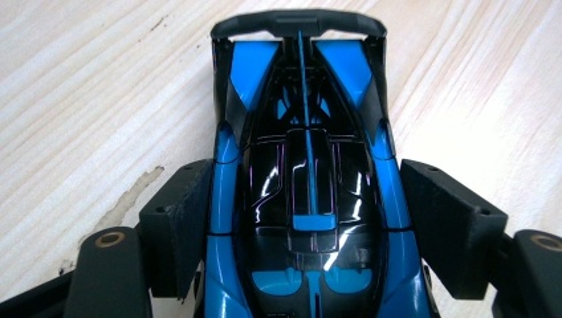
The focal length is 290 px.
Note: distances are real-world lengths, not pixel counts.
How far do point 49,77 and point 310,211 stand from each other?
0.14 m

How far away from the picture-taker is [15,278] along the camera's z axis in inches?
4.37

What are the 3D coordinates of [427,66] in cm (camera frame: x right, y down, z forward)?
(7.2, -4.5, 13.9)

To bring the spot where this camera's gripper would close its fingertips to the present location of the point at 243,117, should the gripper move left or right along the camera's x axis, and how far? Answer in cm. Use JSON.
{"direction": "left", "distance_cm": 2.2}

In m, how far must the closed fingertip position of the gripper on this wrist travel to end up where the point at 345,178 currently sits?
0.03

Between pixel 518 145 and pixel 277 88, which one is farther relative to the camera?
pixel 518 145

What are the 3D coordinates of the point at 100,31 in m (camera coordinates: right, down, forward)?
(-0.092, -0.065, 0.145)

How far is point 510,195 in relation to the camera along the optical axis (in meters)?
0.12

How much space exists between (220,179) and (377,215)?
4.5 centimetres

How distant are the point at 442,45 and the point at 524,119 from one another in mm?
51

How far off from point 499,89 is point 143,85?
169mm

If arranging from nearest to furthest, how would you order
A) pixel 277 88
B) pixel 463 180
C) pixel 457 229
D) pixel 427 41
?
pixel 457 229, pixel 277 88, pixel 463 180, pixel 427 41

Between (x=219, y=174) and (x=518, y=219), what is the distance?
0.403 ft

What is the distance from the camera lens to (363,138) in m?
0.08

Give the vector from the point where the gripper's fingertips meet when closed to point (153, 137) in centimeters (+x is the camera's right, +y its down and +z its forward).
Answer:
(-6.7, -1.6, 1.6)

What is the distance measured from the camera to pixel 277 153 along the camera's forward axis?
8.1cm

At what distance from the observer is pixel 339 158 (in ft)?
0.26

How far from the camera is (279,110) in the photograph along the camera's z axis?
8.5 centimetres

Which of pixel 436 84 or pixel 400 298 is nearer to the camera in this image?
pixel 400 298

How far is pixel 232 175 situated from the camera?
8.4 cm

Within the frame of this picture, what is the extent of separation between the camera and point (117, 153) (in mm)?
126

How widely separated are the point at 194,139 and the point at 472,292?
111 millimetres

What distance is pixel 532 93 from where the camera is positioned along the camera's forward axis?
0.14 metres

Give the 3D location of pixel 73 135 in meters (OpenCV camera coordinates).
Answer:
(-0.093, -0.010, 0.128)

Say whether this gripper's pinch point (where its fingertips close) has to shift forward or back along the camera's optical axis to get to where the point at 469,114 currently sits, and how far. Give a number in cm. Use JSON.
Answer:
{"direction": "forward", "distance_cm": 1.9}

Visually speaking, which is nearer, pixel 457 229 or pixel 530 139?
pixel 457 229

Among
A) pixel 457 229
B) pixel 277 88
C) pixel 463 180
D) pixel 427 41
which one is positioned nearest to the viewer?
pixel 457 229
